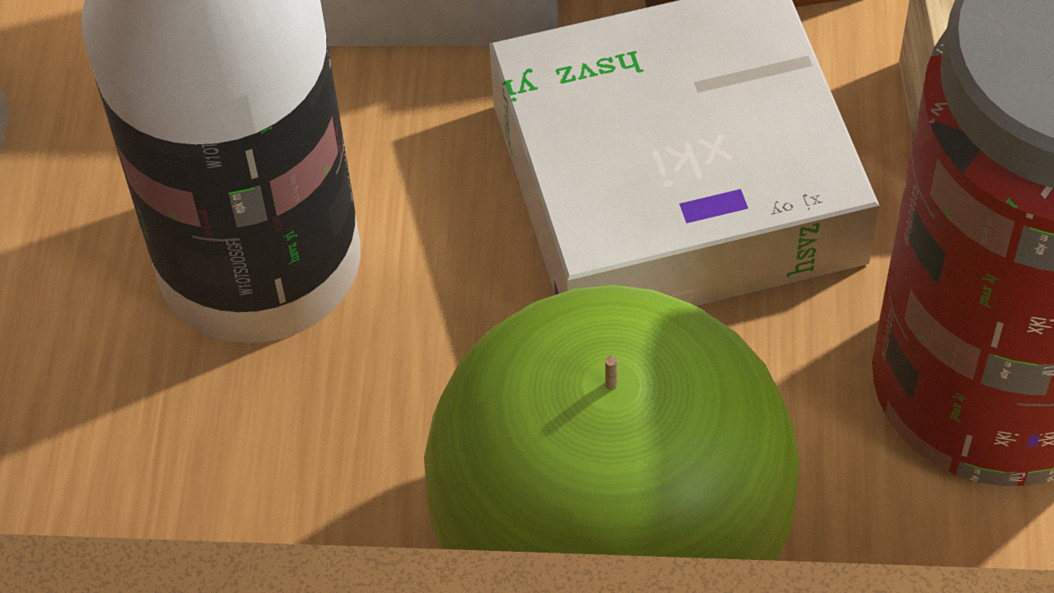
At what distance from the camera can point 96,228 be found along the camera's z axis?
607mm

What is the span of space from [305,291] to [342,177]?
3.2 centimetres

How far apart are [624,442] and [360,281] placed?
0.14m

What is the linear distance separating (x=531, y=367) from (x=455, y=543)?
0.140 feet

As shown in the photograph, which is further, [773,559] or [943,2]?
[943,2]

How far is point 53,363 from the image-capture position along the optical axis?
1.920ft

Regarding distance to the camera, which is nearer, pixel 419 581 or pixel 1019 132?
pixel 419 581

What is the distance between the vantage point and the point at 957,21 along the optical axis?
46.1cm

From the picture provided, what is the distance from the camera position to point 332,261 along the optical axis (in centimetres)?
57.6

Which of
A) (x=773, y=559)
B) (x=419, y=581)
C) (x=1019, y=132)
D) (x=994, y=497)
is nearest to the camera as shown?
(x=419, y=581)

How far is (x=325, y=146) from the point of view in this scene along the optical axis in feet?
1.78

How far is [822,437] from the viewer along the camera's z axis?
56.7cm

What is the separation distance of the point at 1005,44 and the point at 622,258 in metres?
0.13

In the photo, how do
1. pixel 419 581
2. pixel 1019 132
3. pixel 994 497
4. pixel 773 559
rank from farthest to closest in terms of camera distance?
1. pixel 994 497
2. pixel 773 559
3. pixel 1019 132
4. pixel 419 581

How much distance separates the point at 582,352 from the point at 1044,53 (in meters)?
0.12

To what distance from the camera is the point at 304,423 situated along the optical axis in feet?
1.88

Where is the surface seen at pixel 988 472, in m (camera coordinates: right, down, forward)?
(0.110, 0.042, 0.548)

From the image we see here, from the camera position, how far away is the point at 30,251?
60.4 cm

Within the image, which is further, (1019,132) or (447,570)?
(1019,132)

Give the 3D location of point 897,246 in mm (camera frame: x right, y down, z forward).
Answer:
(84, -11, 520)

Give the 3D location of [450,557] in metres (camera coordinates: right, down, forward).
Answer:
(-0.014, 0.048, 0.420)

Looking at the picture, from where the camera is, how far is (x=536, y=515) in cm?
48.3

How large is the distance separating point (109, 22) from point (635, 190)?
143 millimetres
